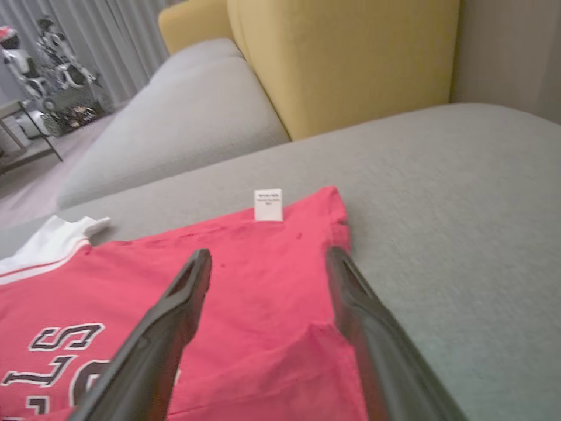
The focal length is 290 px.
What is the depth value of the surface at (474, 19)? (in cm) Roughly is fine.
About 49 cm.

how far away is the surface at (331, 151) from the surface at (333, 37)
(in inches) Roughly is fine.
About 9 in.

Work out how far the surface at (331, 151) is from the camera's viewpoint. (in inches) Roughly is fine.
About 15 in.

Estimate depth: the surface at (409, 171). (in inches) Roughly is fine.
About 12 in.

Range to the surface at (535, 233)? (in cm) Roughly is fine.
About 21 cm.

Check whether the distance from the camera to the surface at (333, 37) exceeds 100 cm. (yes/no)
No.

